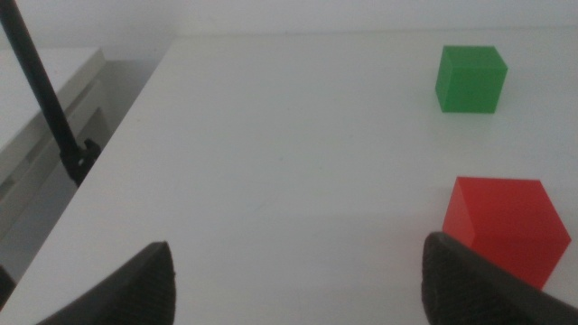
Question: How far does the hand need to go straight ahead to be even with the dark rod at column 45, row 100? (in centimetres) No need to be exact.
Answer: approximately 26 centimetres

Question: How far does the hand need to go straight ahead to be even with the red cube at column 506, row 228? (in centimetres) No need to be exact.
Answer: approximately 9 centimetres

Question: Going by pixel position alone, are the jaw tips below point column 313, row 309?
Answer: no

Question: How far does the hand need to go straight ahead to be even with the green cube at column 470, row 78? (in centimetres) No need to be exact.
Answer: approximately 29 centimetres

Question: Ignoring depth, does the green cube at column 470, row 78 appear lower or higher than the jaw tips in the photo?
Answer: higher

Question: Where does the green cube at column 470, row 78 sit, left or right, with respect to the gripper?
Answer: right

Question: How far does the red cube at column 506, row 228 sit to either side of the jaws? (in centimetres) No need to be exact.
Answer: 11 centimetres right

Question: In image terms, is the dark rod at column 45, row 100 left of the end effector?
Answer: yes

